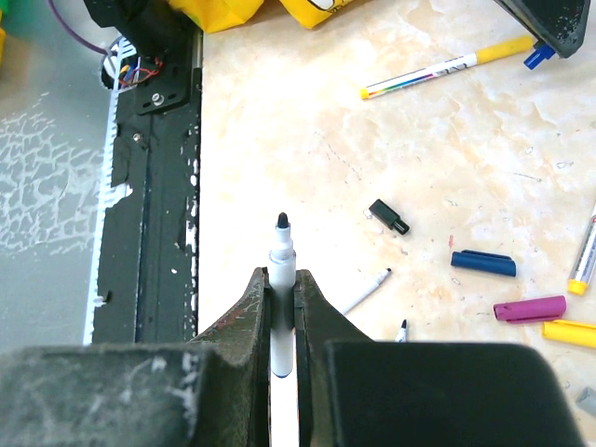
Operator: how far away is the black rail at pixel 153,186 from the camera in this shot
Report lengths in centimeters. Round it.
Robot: Around 39 centimetres
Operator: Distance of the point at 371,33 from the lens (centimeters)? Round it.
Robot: Around 36 centimetres
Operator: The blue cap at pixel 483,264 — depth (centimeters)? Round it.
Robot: Around 25 centimetres
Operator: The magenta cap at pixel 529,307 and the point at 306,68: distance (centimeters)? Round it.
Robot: Around 29 centimetres
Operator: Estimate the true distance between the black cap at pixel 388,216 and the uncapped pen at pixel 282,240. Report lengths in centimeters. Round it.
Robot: Around 19 centimetres
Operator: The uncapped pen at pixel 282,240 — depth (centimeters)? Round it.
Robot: Around 11 centimetres
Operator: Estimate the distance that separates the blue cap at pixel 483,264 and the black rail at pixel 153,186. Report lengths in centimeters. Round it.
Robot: Around 32 centimetres
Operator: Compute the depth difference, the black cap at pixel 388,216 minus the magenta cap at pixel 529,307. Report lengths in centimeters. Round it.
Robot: Around 5 centimetres
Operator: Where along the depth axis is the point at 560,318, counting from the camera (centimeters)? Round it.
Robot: Around 23 centimetres
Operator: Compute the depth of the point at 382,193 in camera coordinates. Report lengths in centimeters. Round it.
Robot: Around 31 centimetres
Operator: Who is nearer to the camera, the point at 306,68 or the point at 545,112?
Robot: The point at 545,112
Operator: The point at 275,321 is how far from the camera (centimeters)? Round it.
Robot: Around 9 centimetres
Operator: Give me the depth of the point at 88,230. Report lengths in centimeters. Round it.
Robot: Around 40 centimetres
